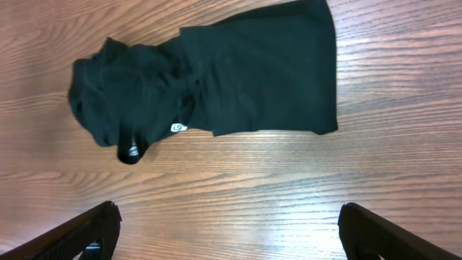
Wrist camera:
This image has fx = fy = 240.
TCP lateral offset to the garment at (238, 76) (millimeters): right: 11
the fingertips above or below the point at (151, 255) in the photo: above
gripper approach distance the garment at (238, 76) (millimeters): 224
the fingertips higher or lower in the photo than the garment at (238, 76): lower
